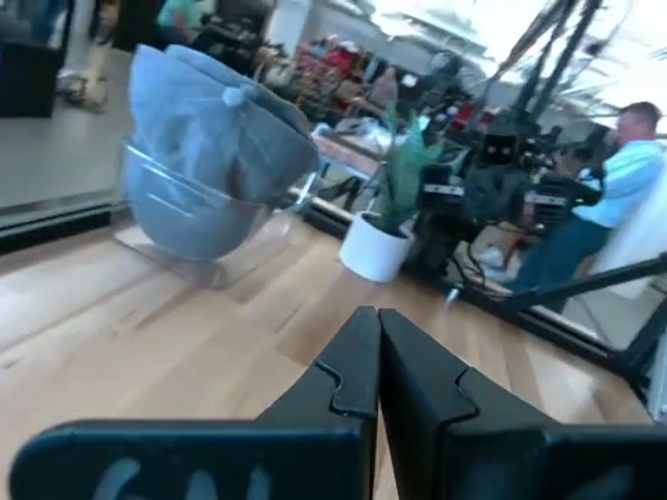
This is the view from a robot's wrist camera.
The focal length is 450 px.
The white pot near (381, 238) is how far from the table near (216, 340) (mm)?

roughly 328 millimetres

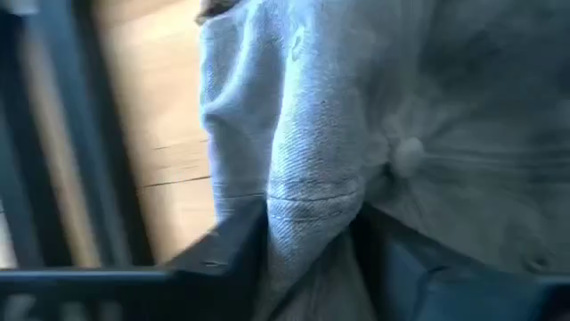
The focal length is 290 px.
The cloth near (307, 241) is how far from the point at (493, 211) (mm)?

roughly 91 millimetres

